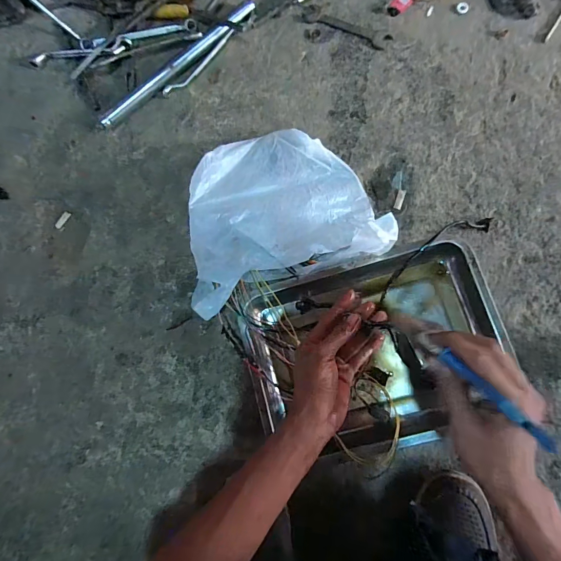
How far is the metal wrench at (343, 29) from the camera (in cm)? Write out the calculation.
Opposite edges: (301, 14), (385, 41)
Physical size parallel to the image plane ≈ 15.1 cm
Apparent size = sqrt((385 - 301)^2 + (41 - 14)^2) = 88 px
Focal length ≈ 350 px
Depth = focal length * physical size / apparent size = 350 * 15.1 / 88 = 60.1 cm
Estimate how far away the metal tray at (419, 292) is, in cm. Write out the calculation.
Opposite edges: (251, 382), (503, 323)
Physical size parallel to the image plane ≈ 38.0 cm
Apparent size = sqrt((503 - 251)^2 + (382 - 323)^2) = 259 px
Depth = focal length * physical size / apparent size = 350 * 38.0 / 259 = 51.4 cm
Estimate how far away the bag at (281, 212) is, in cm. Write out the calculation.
Opposite edges: (191, 299), (397, 221)
Physical size parallel to the image plane ≈ 33.3 cm
Apparent size = sqrt((397 - 191)^2 + (299 - 221)^2) = 220 px
Depth = focal length * physical size / apparent size = 350 * 33.3 / 220 = 53.0 cm
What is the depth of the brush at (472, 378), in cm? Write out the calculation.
Opposite edges: (386, 308), (556, 445)
Physical size parallel to the image plane ≈ 20.7 cm
Apparent size = sqrt((556 - 386)^2 + (445 - 308)^2) = 218 px
Depth = focal length * physical size / apparent size = 350 * 20.7 / 218 = 33.2 cm
